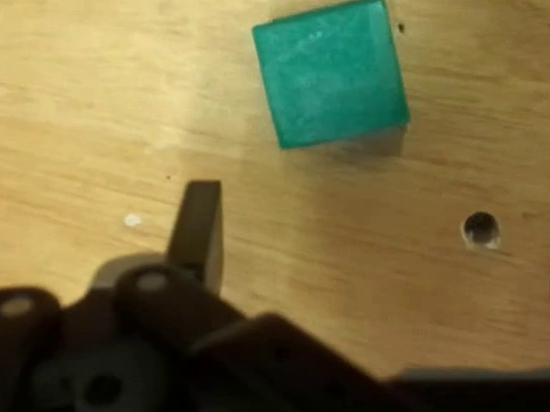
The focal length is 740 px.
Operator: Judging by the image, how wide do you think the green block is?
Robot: roughly 34 millimetres
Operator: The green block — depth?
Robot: 182 millimetres, roughly.
